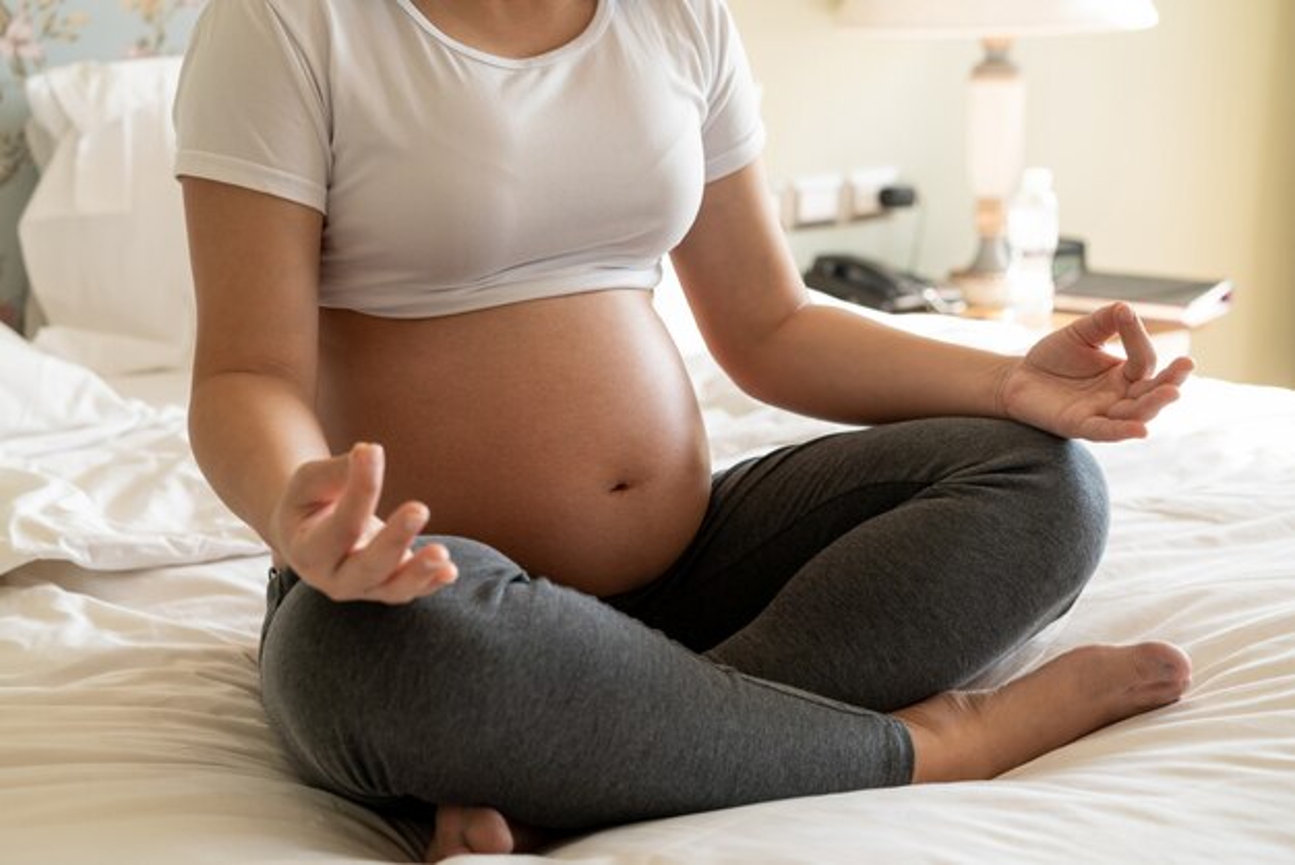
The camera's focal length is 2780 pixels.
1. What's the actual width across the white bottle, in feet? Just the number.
0.2
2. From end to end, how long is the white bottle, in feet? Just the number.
0.7
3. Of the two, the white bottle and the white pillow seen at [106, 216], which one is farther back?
white bottle
